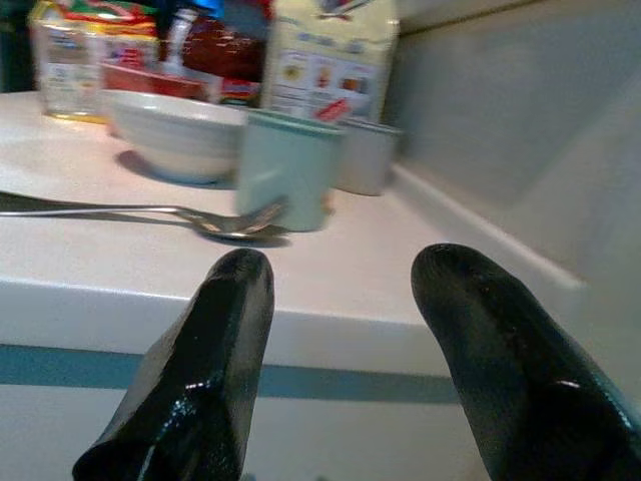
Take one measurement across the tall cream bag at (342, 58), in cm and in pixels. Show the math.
Physical size ≈ 15.8 cm
Opposite edges: (267, 50), (390, 64)
Size in the image = √((390 − 267)² + (64 − 50)²) = 124 px
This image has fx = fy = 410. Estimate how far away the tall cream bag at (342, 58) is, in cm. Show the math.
Depth = focal length × physical size ÷ size in the image = 410 × 15.8 ÷ 124 = 52.2 cm
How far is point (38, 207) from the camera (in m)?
0.25
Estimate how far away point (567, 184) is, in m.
0.26
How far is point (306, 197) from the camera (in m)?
0.31
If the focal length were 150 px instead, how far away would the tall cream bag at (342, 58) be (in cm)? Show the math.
Depth = focal length × physical size ÷ size in the image = 150 × 15.8 ÷ 124 = 19.1 cm
